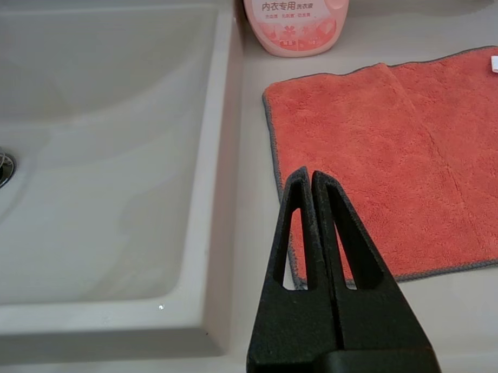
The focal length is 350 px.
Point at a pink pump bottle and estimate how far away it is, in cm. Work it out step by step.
Position in the image: (297, 26)
Opposite edges: (252, 28), (341, 28)
Size in the image = 341 − 252 = 89 px
Physical size ≈ 8.9 cm
Depth = focal length × physical size / size in the image = 350 × 8.9 / 89 = 35.0 cm
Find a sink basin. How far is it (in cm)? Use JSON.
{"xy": [87, 82], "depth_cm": 38.9}
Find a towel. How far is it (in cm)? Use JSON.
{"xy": [482, 185], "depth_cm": 27.9}
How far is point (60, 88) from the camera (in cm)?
39.9
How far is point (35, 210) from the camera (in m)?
0.34
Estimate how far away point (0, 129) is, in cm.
41.0
